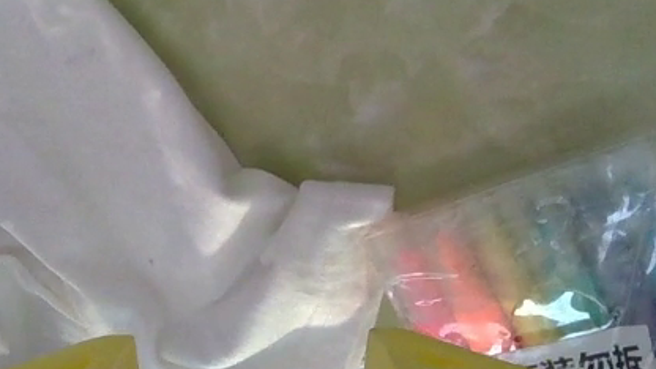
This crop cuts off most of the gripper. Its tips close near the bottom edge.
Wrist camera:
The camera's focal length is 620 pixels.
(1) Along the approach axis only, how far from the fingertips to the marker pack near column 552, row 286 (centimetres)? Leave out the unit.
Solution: 8.3
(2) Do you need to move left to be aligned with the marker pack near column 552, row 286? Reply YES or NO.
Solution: NO.
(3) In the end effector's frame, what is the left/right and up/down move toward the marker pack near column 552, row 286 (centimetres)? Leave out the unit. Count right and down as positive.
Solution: (9.6, 5.6)
